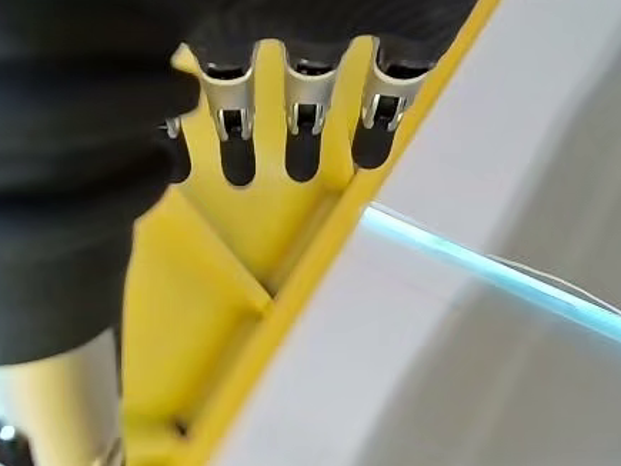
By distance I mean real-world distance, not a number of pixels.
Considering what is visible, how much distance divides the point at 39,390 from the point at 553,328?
675 millimetres

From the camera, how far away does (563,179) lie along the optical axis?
71.0 cm

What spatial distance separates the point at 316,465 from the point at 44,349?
610mm

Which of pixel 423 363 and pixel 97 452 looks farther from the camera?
pixel 423 363

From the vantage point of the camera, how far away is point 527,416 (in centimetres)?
58.8

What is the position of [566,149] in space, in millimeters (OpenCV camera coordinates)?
(388, -126, 726)

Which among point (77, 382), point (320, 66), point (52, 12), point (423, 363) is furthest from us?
point (423, 363)

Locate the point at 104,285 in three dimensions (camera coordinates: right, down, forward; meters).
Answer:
(-0.031, 0.008, 0.066)

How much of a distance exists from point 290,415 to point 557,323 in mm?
382

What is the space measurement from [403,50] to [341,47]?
0.082ft

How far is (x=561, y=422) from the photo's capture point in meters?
0.579

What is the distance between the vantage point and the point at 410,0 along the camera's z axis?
79 mm

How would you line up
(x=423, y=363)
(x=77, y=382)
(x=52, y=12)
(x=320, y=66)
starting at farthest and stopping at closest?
(x=423, y=363) > (x=320, y=66) > (x=77, y=382) > (x=52, y=12)

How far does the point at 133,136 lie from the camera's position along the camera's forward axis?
60 millimetres

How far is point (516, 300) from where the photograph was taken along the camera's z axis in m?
0.645

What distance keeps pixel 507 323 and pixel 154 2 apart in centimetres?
66.7

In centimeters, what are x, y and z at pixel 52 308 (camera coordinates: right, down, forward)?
(-3.7, 1.1, 6.2)

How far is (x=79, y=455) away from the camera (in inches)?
2.95

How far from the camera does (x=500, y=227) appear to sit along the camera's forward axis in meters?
0.695

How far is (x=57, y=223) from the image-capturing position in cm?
5.7

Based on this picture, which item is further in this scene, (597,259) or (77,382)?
(597,259)

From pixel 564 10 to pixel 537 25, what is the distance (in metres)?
0.051

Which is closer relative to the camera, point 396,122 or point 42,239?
point 42,239
